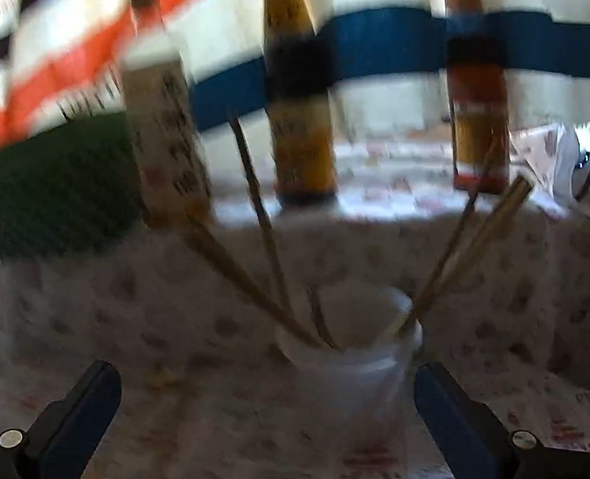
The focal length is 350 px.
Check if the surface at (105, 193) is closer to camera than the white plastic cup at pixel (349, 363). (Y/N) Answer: N
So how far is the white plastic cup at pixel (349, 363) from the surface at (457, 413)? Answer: 12.1 centimeters
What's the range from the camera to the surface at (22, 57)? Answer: 28.4 centimeters
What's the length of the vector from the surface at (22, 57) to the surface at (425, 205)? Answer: 47.7 centimeters
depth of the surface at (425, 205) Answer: 30.5 centimeters
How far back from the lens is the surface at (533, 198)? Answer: 29.4 centimeters
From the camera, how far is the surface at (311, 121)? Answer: 30.0 centimeters
